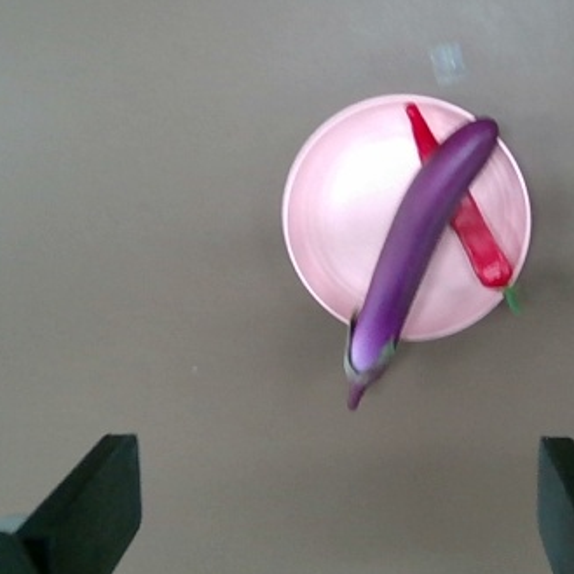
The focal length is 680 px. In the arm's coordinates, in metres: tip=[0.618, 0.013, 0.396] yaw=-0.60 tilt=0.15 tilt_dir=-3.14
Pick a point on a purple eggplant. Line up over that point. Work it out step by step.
Purple eggplant: at (426, 206)
Going straight down, the gripper lands at: (429, 197)
Offset right in the image ≈ -0.002 m
Offset up in the image ≈ -0.008 m
Image right, in the arm's axes = (cos(yaw), sin(yaw)) = (cos(-0.60), sin(-0.60)) = (0.825, -0.565)
Image up, in the arm's axes = (-sin(yaw), cos(yaw)) = (0.565, 0.825)
Move = offset right × image right + offset up × image up = -0.002 × (0.825, -0.565) + (-0.008) × (0.565, 0.825) = (-0.006, -0.005) m
Target = tip + move = (0.618, 0.013) + (-0.006, -0.005) = (0.612, 0.008) m
Length of the move = √((-0.006)² + (-0.005)²) = 0.008 m
Already lined up (within 0.02 m)? 0.008 < 0.02, so yes
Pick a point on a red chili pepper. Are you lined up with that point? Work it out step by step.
Red chili pepper: at (492, 267)
Going straight down, the gripper lands at: (429, 197)
Offset right in the image ≈ 0.047 m
Offset up in the image ≈ -0.059 m
Image right, in the arm's axes = (cos(yaw), sin(yaw)) = (cos(-0.60), sin(-0.60)) = (0.825, -0.565)
Image up, in the arm's axes = (-sin(yaw), cos(yaw)) = (0.565, 0.825)
Move = offset right × image right + offset up × image up = 0.047 × (0.825, -0.565) + (-0.059) × (0.565, 0.825) = (0.005, -0.075) m
Target = tip + move = (0.618, 0.013) + (0.005, -0.075) = (0.623, -0.062) m
Length of the move = √(0.005² + (-0.075)²) = 0.075 m
Lined up (within 0.02 m)? 0.075 ≥ 0.02, so no
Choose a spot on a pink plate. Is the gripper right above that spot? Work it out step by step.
Pink plate: at (353, 170)
Going straight down, the gripper lands at: (429, 197)
Offset right in the image ≈ -0.065 m
Offset up in the image ≈ 0.014 m
Image right, in the arm's axes = (cos(yaw), sin(yaw)) = (cos(-0.60), sin(-0.60)) = (0.825, -0.565)
Image up, in the arm's axes = (-sin(yaw), cos(yaw)) = (0.565, 0.825)
Move = offset right × image right + offset up × image up = -0.065 × (0.825, -0.565) + 0.014 × (0.565, 0.825) = (-0.046, 0.048) m
Target = tip + move = (0.618, 0.013) + (-0.046, 0.048) = (0.572, 0.061) m
Length of the move = √((-0.046)² + 0.048²) = 0.066 m
Lined up (within 0.02 m)? 0.066 ≥ 0.02, so no
